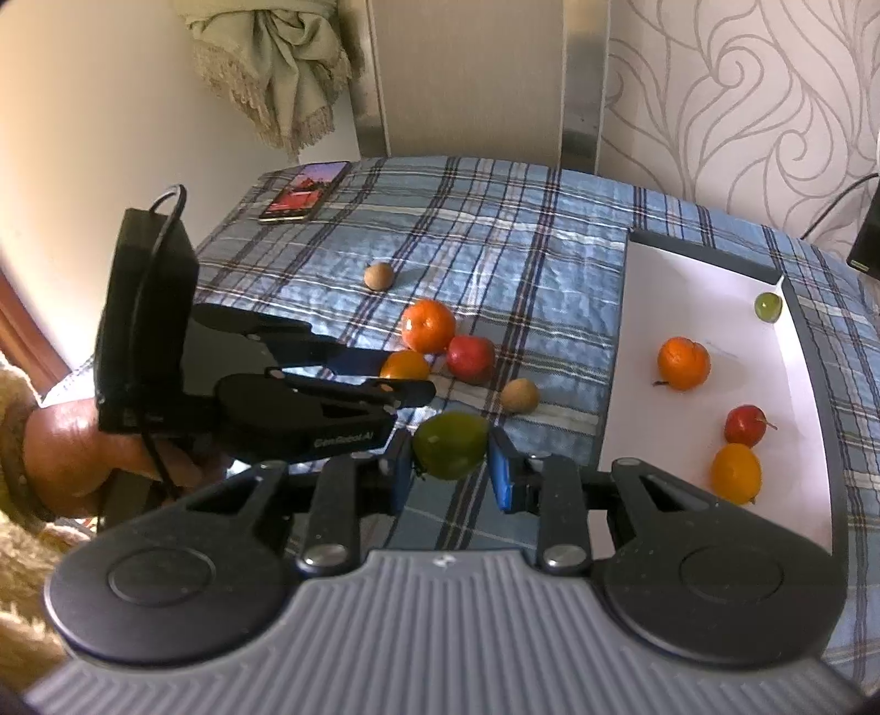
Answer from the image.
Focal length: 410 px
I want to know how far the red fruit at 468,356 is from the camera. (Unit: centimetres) 26.3 cm
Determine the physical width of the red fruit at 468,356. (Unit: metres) 0.031 m
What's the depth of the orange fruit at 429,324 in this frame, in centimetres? 28.2 cm
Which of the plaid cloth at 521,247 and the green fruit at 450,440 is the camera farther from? the plaid cloth
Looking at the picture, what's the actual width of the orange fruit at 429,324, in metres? 0.038 m
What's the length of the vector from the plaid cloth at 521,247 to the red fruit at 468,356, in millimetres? 170 mm
